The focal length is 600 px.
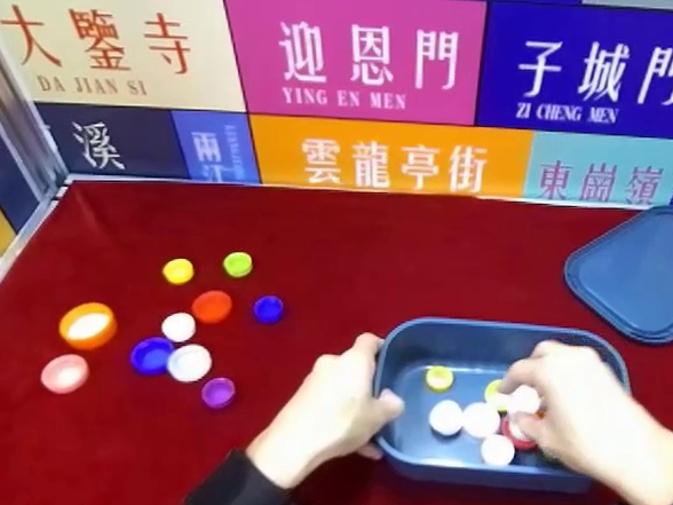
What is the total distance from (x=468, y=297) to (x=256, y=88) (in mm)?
395

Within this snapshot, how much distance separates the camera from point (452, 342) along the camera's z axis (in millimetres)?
647

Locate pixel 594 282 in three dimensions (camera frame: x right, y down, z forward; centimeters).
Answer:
(32.0, 3.4, 71.1)

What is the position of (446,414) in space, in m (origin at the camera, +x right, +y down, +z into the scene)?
(0.109, 0.162, 0.585)

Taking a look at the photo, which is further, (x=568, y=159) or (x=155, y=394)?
(x=568, y=159)

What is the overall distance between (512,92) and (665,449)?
0.527m

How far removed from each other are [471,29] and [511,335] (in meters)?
0.376

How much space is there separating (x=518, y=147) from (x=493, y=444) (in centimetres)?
45.2

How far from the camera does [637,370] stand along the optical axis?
615 millimetres

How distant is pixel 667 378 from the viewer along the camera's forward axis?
602 millimetres

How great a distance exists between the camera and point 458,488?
0.542 meters

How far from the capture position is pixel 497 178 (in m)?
0.874

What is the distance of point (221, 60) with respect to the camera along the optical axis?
2.724 feet

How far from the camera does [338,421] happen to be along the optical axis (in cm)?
47.8

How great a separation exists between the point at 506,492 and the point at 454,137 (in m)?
0.500

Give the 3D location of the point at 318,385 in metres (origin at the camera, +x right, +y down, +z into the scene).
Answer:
(-0.014, 0.112, 0.511)

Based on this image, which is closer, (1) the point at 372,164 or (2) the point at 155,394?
(2) the point at 155,394

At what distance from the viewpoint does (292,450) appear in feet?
1.504

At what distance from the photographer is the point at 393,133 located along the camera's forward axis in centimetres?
86.3

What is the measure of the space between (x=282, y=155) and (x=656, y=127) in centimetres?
52.9
